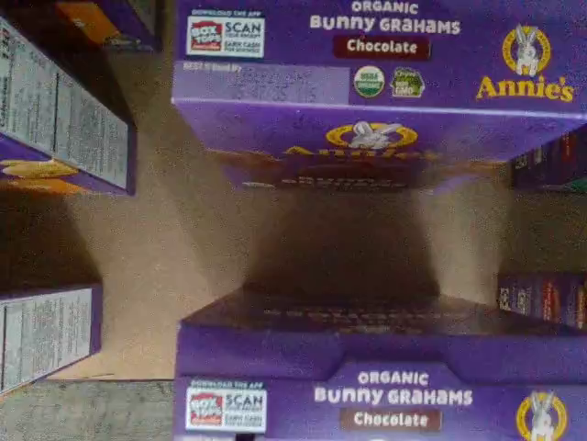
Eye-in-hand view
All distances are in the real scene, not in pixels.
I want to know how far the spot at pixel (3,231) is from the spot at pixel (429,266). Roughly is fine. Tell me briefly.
Estimated: 285 mm.
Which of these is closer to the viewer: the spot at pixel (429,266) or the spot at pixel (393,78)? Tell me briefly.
That would be the spot at pixel (393,78).
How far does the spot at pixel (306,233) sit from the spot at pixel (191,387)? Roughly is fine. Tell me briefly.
Roughly 214 mm.
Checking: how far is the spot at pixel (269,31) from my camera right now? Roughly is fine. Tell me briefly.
Depth: 177 mm.
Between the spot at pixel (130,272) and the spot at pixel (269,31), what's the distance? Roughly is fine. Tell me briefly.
Roughly 238 mm.
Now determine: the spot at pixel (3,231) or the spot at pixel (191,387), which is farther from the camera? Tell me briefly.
The spot at pixel (3,231), by depth.
